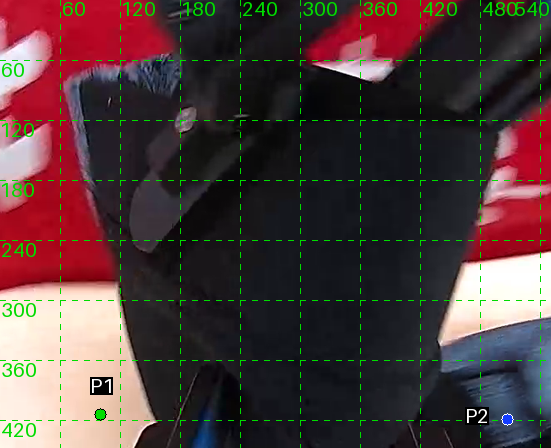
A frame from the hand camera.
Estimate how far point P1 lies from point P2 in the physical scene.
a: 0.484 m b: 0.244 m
b

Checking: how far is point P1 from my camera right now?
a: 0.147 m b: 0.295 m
b

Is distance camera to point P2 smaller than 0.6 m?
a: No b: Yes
b

